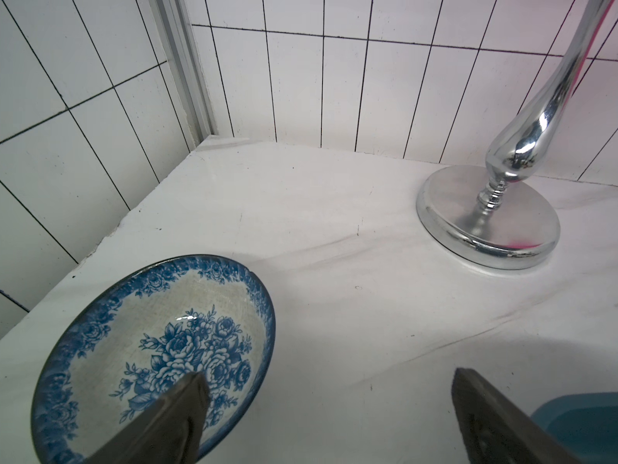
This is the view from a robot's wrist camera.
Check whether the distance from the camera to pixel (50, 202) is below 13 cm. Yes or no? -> No
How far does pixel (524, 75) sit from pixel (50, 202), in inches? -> 22.1 in
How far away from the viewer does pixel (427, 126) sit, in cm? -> 35.7 cm
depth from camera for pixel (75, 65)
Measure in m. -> 0.299 m
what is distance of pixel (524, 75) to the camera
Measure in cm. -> 30.5 cm
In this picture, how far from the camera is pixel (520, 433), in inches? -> 2.5 in
